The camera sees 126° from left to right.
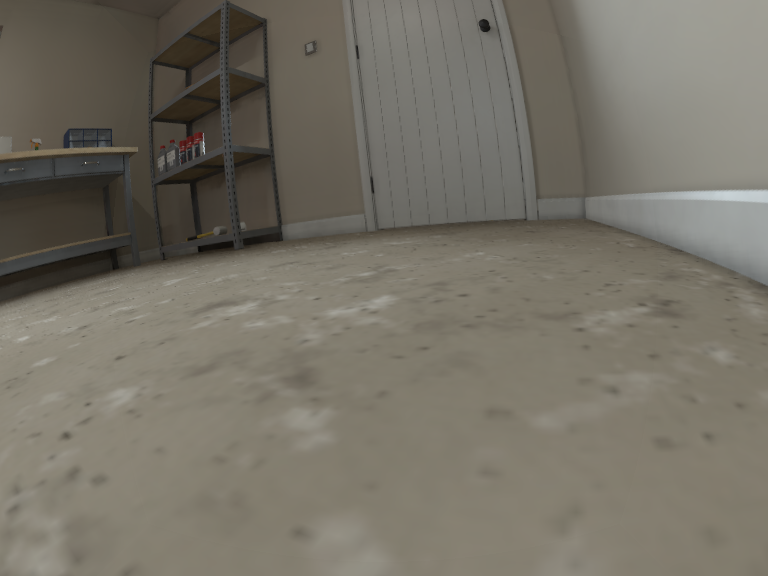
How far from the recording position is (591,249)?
1.703 feet

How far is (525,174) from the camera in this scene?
4.887 feet

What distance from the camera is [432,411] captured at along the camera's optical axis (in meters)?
0.141

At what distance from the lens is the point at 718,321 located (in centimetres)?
16.4

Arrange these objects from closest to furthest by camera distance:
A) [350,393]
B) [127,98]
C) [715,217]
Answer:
[350,393], [715,217], [127,98]

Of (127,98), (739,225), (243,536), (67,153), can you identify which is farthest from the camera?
(127,98)

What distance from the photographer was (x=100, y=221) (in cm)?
213.1

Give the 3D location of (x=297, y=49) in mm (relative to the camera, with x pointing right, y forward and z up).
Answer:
(-544, 1791, 1499)

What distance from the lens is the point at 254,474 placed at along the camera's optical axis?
0.108m

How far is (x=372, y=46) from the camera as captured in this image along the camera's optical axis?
1618 millimetres

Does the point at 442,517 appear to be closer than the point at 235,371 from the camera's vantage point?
Yes

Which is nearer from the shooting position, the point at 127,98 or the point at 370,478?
the point at 370,478

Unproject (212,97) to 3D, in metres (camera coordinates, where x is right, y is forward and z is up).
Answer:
(-1.189, 1.965, 1.320)

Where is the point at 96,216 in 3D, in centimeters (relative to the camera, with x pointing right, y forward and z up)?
(-230.9, 209.2, 57.4)

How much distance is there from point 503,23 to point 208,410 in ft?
6.311

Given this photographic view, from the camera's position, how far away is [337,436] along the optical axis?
0.130 m

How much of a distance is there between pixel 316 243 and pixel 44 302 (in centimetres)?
107.5

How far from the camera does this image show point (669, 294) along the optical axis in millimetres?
238

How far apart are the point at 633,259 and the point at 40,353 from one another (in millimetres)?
765

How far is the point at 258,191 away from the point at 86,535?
2.323 m

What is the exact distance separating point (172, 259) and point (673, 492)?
2.476m

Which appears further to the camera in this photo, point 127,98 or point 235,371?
point 127,98

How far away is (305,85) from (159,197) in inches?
71.17
